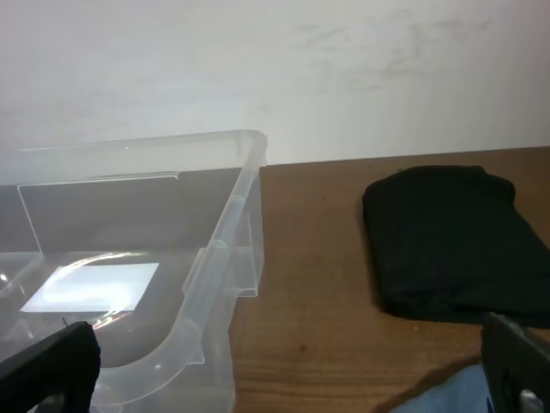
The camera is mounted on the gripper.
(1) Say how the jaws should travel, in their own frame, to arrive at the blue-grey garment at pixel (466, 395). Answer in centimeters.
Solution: 11.8 cm right, 12.8 cm down, 8.6 cm forward
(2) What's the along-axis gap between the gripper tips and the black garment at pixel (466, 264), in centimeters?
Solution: 20.3 cm
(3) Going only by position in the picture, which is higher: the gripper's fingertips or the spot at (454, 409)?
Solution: the gripper's fingertips
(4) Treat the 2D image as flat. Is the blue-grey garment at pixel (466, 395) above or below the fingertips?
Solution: below
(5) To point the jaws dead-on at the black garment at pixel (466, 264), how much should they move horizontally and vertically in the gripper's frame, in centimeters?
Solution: 16.8 cm right, 11.1 cm down
